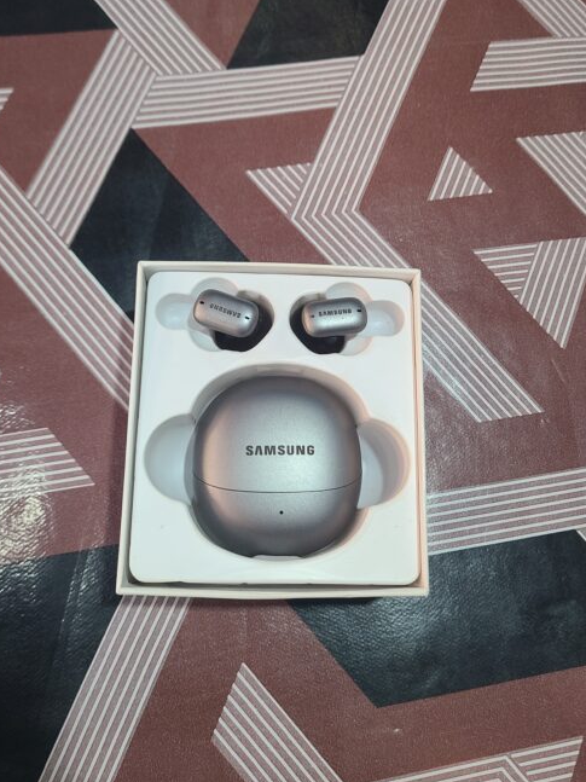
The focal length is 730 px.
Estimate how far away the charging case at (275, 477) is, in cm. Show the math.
Edges: (275, 375), (275, 557)
Real size ≈ 5.9 cm
Size in the image = 557 - 375 = 182 px
Depth = focal length * real size / size in the image = 730 * 5.9 / 182 = 23.7 cm
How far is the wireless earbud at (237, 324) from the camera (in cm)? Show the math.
Edges: (193, 319), (272, 319)
Real size ≈ 2.7 cm
Size in the image = 272 - 193 = 79 px
Depth = focal length * real size / size in the image = 730 * 2.7 / 79 = 24.9 cm
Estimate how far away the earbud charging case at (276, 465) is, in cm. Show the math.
Edges: (276, 375), (276, 556)
Real size ≈ 5.9 cm
Size in the image = 556 - 375 = 181 px
Depth = focal length * real size / size in the image = 730 * 5.9 / 181 = 23.8 cm
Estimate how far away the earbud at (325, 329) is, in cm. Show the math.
Edges: (291, 324), (366, 324)
Real size ≈ 2.6 cm
Size in the image = 366 - 291 = 75 px
Depth = focal length * real size / size in the image = 730 * 2.6 / 75 = 25.3 cm
